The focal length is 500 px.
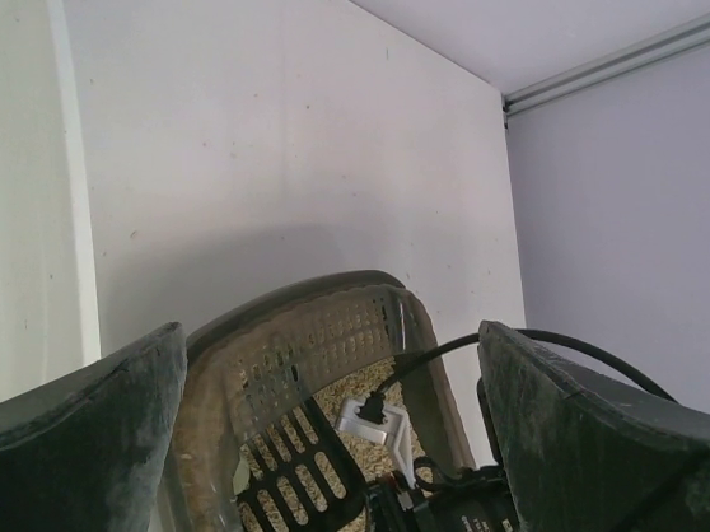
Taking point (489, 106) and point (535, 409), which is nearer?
point (535, 409)

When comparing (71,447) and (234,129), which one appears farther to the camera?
(234,129)

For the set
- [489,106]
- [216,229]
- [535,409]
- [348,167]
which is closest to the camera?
[535,409]

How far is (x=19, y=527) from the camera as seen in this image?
0.069 m

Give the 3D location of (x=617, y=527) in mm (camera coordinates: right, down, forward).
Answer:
(41, 41, 77)

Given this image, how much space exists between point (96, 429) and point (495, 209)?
692 millimetres

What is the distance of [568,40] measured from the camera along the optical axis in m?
0.685

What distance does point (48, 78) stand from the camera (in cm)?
23.7

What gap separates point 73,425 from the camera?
8.4cm

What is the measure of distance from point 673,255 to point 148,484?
761mm

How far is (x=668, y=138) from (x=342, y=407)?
640 millimetres

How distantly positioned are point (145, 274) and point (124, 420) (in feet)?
0.817

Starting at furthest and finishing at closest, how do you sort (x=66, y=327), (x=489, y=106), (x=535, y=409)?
(x=489, y=106)
(x=66, y=327)
(x=535, y=409)

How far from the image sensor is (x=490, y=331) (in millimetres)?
139

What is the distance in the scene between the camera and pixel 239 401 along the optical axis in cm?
28.8

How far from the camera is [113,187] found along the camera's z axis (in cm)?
32.5

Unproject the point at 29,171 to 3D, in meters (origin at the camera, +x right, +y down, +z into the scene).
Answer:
(-0.171, -0.050, 0.252)

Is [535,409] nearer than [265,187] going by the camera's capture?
Yes

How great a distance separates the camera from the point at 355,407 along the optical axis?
1.082 feet

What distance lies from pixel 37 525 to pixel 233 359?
0.218 metres

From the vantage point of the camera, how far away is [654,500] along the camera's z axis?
0.223 ft

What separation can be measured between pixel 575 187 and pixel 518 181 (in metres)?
0.097

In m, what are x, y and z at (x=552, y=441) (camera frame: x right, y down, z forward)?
(0.040, 0.035, 0.099)
